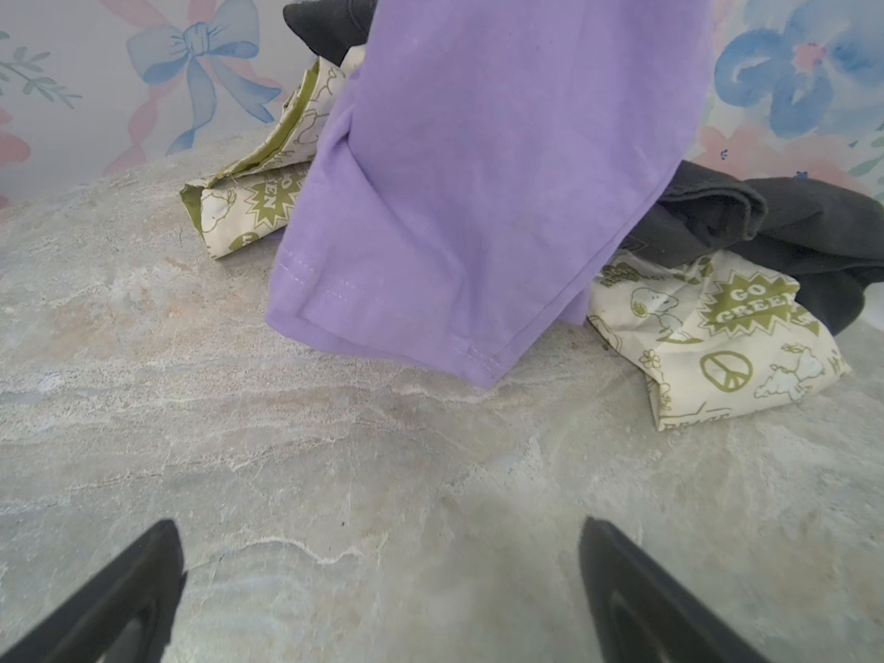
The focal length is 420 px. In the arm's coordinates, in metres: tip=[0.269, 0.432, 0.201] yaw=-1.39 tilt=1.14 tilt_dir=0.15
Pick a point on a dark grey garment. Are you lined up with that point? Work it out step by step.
Dark grey garment: pixel (682, 232)
Going straight down, the gripper lands at: (359, 611)
Offset right in the image: about 0.233 m
Offset up in the image: about 0.212 m
Image right, in the arm's axes = (cos(yaw), sin(yaw)) = (cos(-1.39), sin(-1.39)) = (0.180, -0.984)
Image up, in the arm's axes = (-sin(yaw), cos(yaw)) = (0.984, 0.180)
Move = offset right * image right + offset up * image up = 0.233 * (0.180, -0.984) + 0.212 * (0.984, 0.180) = (0.251, -0.191) m
Goal = tip + move = (0.269, 0.432) + (0.251, -0.191) = (0.520, 0.241) m
Distance to move = sqrt(0.251^2 + (-0.191)^2) = 0.315 m
Lined up (within 0.02 m)? 0.315 >= 0.02, so no
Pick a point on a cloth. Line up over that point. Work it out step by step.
Cloth: pixel (732, 352)
Going straight down, the gripper lands at: (359, 611)
Offset right in the image: about 0.257 m
Offset up in the image: about 0.136 m
Image right, in the arm's axes = (cos(yaw), sin(yaw)) = (cos(-1.39), sin(-1.39)) = (0.180, -0.984)
Image up, in the arm's axes = (-sin(yaw), cos(yaw)) = (0.984, 0.180)
Move = offset right * image right + offset up * image up = 0.257 * (0.180, -0.984) + 0.136 * (0.984, 0.180) = (0.180, -0.228) m
Goal = tip + move = (0.269, 0.432) + (0.180, -0.228) = (0.449, 0.204) m
Distance to move = sqrt(0.180^2 + (-0.228)^2) = 0.290 m
Lined up to begin with (within 0.02 m)? 0.290 >= 0.02, so no
